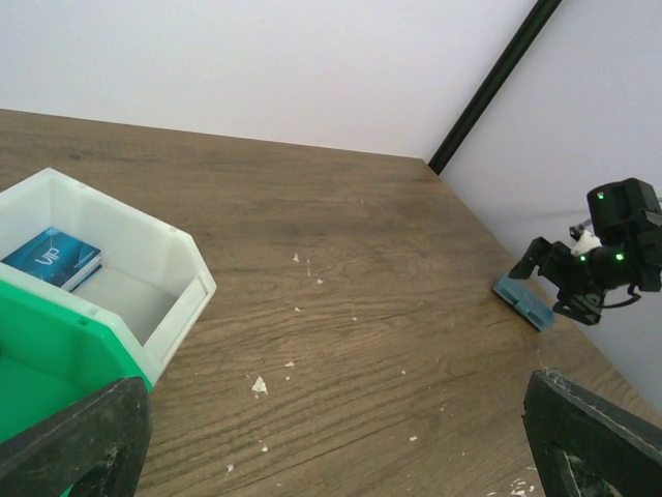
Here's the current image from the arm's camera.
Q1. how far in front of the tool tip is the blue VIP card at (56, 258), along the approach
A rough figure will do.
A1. Along the tool axis, the blue VIP card at (56, 258) sits beyond the tool tip by 10 inches.

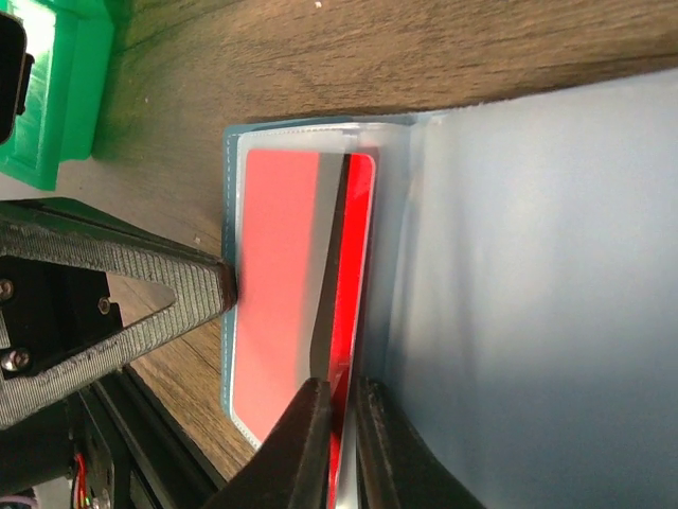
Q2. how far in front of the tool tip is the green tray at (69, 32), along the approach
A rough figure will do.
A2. Along the tool axis, the green tray at (69, 32) sits beyond the tool tip by 7 inches.

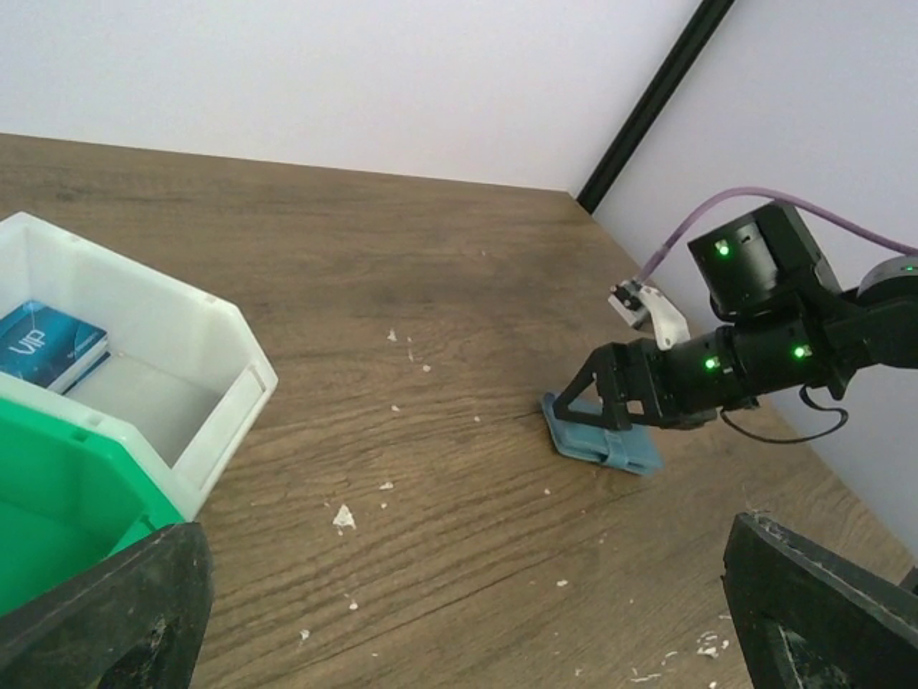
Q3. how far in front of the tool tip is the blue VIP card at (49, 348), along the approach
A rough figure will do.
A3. Along the tool axis, the blue VIP card at (49, 348) sits beyond the tool tip by 10 inches.

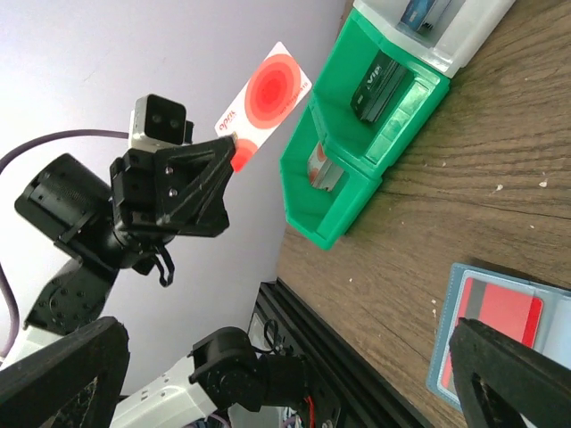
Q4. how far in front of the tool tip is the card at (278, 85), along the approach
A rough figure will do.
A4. Along the tool axis, the card at (278, 85) sits beyond the tool tip by 7 inches.

